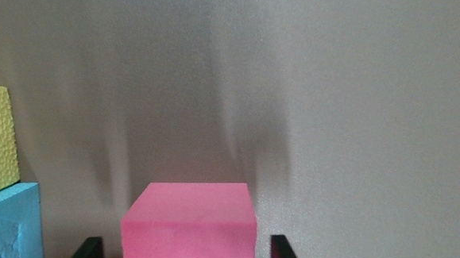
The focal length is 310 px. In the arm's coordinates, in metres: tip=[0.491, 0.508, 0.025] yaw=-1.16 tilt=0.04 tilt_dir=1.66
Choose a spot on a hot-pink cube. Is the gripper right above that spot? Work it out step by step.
Hot-pink cube: pixel (188, 243)
Where the gripper would land: (187, 241)
Gap right in the picture: about 0.005 m
Gap up in the picture: about 0.015 m
Picture right, in the arm's axes = (cos(yaw), sin(yaw)) = (cos(-1.16), sin(-1.16)) = (0.399, -0.917)
Picture up, in the arm's axes = (-sin(yaw), cos(yaw)) = (0.917, 0.399)
Move = gap right * picture right + gap up * picture up = 0.005 * (0.399, -0.917) + 0.015 * (0.917, 0.399) = (0.016, 0.001) m
New position = tip + move = (0.491, 0.508) + (0.016, 0.001) = (0.507, 0.509) m
Length of the move = sqrt(0.016^2 + 0.001^2) = 0.016 m
Lined up (within 0.02 m)? 0.016 < 0.02, so yes
